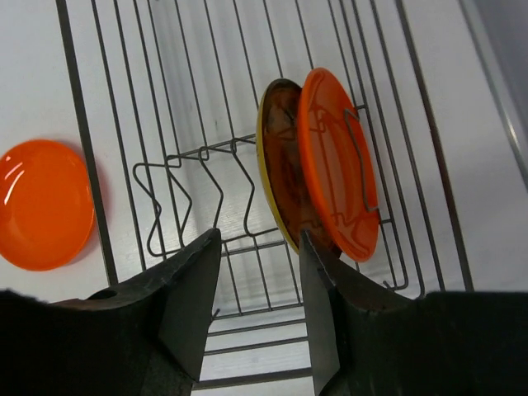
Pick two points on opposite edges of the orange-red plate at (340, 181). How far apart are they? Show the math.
True span ≈ 13.9 cm
Opposite edges: (314, 69), (359, 261)
Apparent span = sqrt((359 - 314)^2 + (261 - 69)^2) = 197 px
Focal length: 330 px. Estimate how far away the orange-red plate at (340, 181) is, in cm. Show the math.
Distance from the camera = focal length * true span / apparent span = 330 * 13.9 / 197 = 23.3 cm
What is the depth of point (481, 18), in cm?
30.8
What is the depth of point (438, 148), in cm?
30.8
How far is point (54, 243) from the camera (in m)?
0.375
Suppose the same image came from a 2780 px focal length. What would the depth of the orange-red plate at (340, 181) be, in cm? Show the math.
Distance from the camera = focal length * true span / apparent span = 2780 * 13.9 / 197 = 196.2 cm
